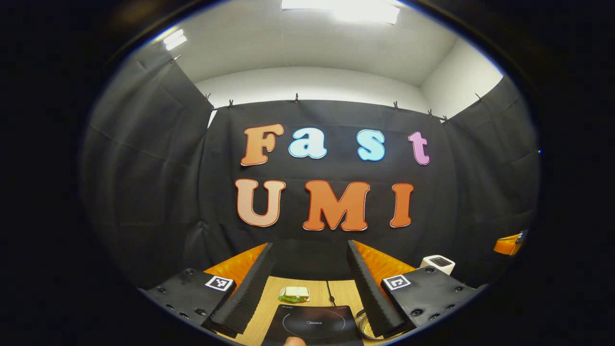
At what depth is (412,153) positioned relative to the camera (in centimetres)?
84.4

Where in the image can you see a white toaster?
(438, 263)

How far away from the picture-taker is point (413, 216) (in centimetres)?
70.8

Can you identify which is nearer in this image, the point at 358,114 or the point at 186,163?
the point at 186,163

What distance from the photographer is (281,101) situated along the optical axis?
119.2cm

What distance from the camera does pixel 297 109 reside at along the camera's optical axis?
1.107 metres

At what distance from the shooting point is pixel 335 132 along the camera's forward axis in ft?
3.179

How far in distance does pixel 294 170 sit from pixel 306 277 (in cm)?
74.8

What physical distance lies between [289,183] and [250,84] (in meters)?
1.968

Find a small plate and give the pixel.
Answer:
[294,294]

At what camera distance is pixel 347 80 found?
1765 millimetres

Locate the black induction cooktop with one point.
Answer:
(312, 323)

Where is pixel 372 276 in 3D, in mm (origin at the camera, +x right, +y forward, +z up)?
(46, 77, -80)

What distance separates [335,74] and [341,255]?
246.4 centimetres

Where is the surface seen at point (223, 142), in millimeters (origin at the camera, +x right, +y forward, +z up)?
(-635, 1022, 273)

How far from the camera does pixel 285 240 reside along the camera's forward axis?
0.791m

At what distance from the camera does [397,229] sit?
2.285 ft

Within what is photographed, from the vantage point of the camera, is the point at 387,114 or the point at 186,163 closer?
the point at 186,163

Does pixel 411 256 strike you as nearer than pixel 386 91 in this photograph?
Yes

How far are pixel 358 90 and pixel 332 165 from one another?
63.38 inches

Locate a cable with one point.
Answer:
[331, 296]
